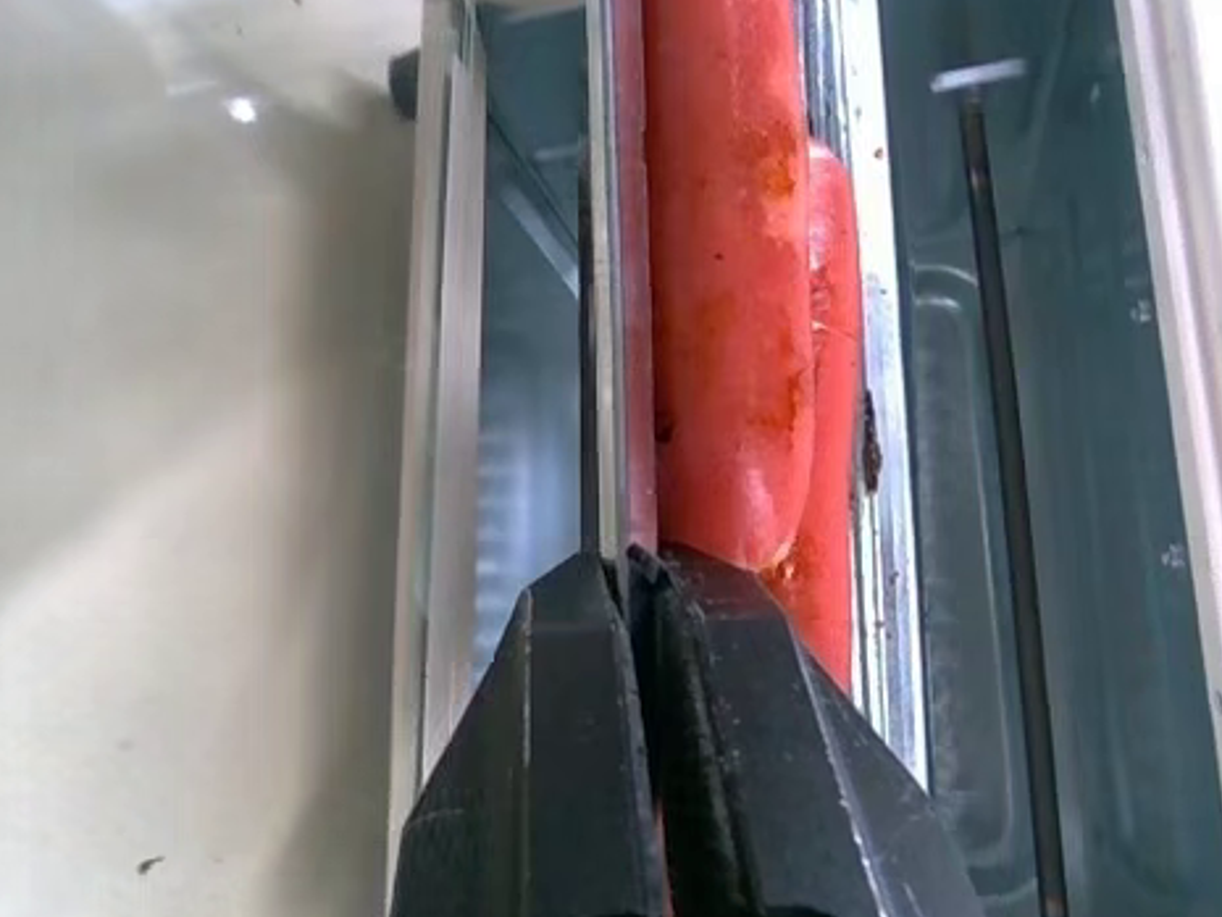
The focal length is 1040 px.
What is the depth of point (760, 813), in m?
0.061
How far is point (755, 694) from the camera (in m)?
0.069
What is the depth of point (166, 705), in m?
0.211
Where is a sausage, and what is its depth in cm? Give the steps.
Location: (724, 258)
Edges: (649, 219), (806, 215)
Size in pixels = sqrt((806 - 649)**2 + (219 - 215)**2) = 157 px
Physical size ~ 1.6 cm
Distance = focal length * physical size / size in pixels = 1040 * 1.6 / 157 = 10.6 cm
